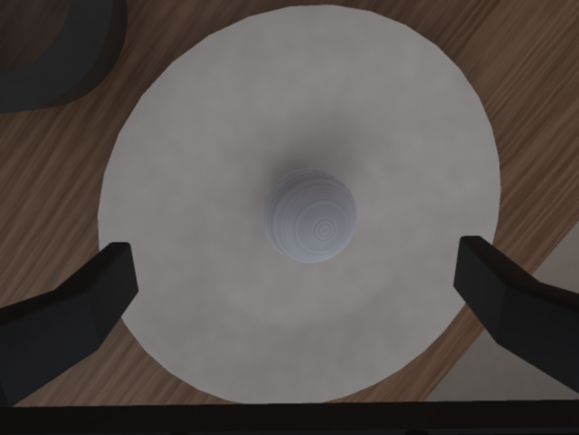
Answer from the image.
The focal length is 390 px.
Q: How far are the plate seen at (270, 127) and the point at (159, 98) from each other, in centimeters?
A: about 6.7 cm
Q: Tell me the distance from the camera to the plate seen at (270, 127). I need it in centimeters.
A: about 24.4 cm
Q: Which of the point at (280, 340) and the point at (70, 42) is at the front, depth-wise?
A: the point at (70, 42)
